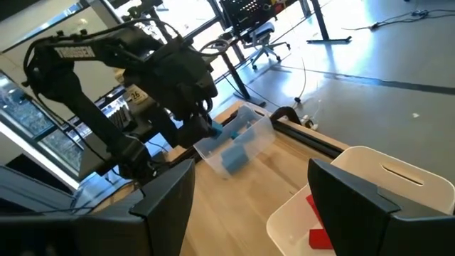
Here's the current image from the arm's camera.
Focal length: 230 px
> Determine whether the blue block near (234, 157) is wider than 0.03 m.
yes
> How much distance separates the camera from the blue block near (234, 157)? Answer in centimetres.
58.0
